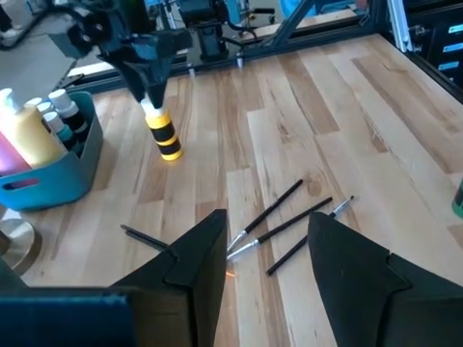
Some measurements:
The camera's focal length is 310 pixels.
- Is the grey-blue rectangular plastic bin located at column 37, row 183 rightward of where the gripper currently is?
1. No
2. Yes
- 1
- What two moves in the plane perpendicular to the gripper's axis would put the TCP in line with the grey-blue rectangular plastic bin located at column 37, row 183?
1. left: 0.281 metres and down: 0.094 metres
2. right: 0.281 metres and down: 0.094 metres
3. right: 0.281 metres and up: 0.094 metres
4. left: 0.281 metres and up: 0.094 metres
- 1
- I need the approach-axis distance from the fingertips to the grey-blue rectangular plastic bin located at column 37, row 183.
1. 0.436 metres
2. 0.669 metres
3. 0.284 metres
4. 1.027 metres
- 3
